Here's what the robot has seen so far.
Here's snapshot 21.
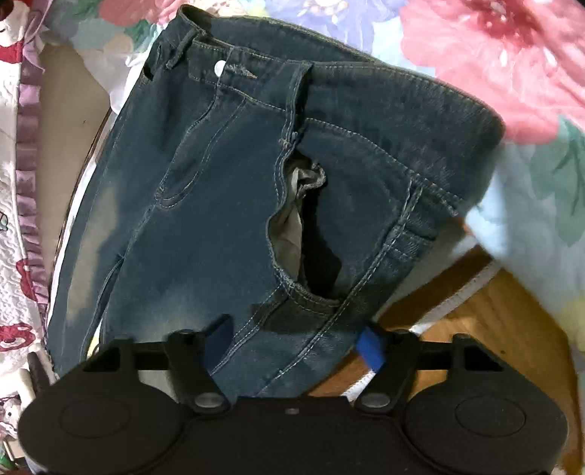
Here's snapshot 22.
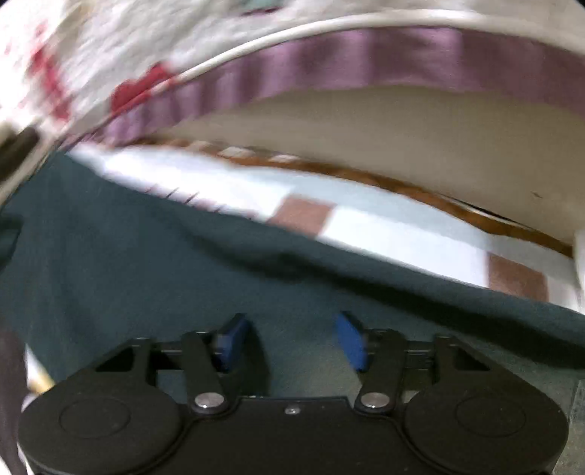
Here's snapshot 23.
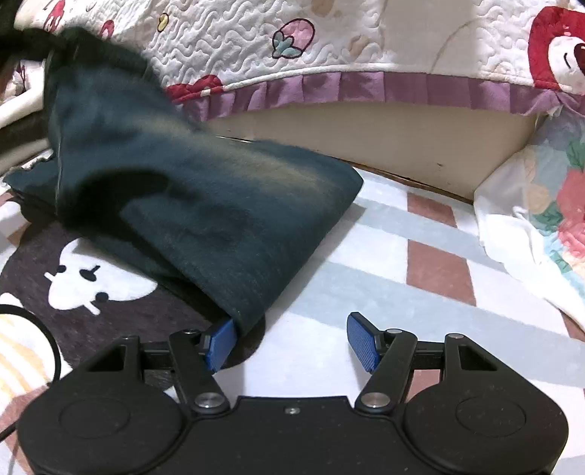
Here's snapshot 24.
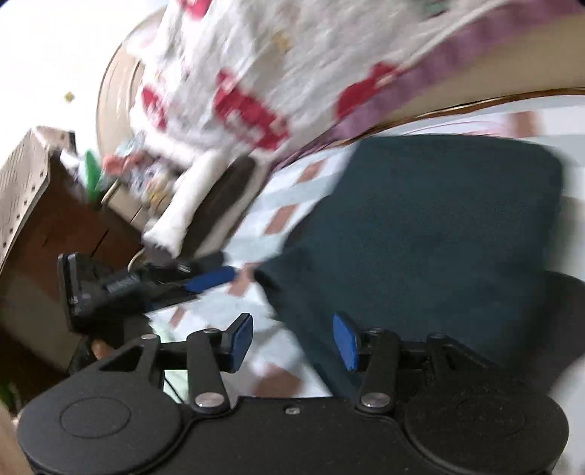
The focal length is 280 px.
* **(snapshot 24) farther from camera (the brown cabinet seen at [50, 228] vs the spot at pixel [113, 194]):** the spot at pixel [113, 194]
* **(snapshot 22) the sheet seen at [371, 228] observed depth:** 20 cm
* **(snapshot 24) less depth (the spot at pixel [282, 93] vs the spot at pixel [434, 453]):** the spot at pixel [434, 453]
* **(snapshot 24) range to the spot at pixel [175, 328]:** 50 cm
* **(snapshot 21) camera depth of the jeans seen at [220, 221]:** 20 cm
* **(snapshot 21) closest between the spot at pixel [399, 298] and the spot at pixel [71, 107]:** the spot at pixel [399, 298]
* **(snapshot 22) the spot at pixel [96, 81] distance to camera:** 29 cm
